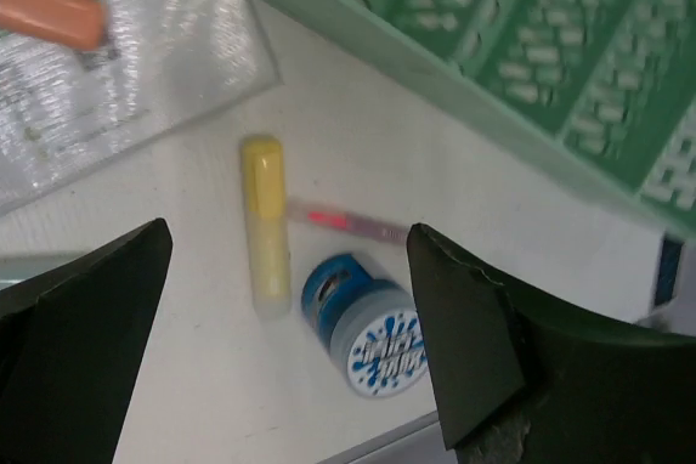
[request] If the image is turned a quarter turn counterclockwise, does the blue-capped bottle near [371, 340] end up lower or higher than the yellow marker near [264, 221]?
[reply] Higher
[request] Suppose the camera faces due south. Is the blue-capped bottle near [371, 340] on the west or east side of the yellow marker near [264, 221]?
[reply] West
